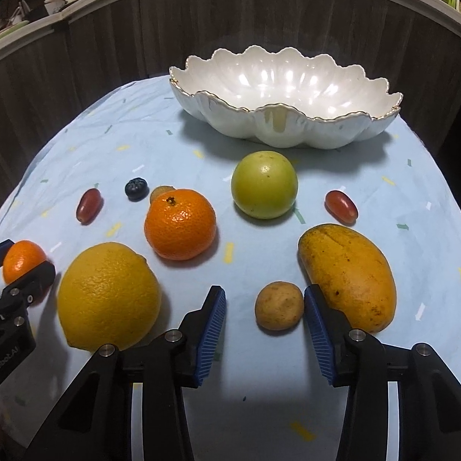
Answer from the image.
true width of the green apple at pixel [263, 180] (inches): 1.8
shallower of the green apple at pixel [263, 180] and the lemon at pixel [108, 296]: lemon
